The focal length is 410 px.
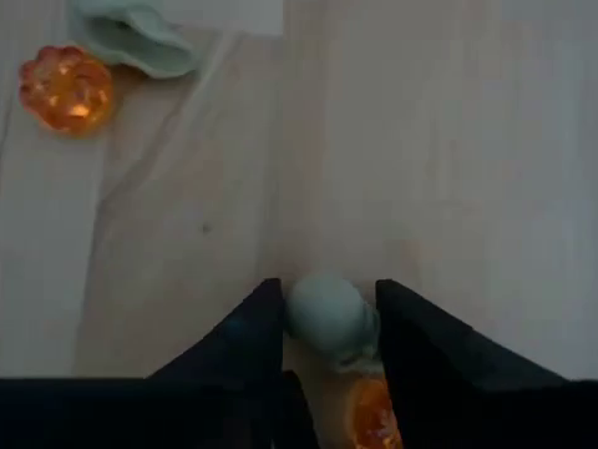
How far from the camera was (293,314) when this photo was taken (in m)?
0.101

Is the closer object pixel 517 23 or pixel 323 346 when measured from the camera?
pixel 323 346

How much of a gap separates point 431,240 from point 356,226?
0.071 ft

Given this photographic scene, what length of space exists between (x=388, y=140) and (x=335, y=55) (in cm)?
3.0

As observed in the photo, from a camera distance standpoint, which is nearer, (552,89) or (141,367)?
(141,367)

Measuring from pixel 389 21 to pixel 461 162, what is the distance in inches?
1.91

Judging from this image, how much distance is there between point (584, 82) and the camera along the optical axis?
0.127 m

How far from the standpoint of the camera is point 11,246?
4.23 inches

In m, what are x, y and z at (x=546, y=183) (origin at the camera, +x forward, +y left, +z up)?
(0.121, -0.073, 0.012)

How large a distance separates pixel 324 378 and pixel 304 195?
50 millimetres

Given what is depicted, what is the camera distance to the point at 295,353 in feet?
0.352

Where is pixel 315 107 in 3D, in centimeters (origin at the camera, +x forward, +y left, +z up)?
(11.9, -0.5, 3.4)

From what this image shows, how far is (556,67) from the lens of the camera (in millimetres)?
127

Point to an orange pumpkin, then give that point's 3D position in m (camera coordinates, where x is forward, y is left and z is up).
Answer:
[67,86], at (0.106, 0.062, 0.037)

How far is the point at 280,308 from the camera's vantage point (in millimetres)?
92

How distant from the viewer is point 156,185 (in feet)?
0.370

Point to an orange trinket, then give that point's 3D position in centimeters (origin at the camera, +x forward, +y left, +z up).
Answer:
(369,413), at (10.5, -1.8, -4.9)

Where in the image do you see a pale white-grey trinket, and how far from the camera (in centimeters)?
(328, 319), 9.8 centimeters

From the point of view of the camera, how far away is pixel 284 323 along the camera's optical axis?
0.104m
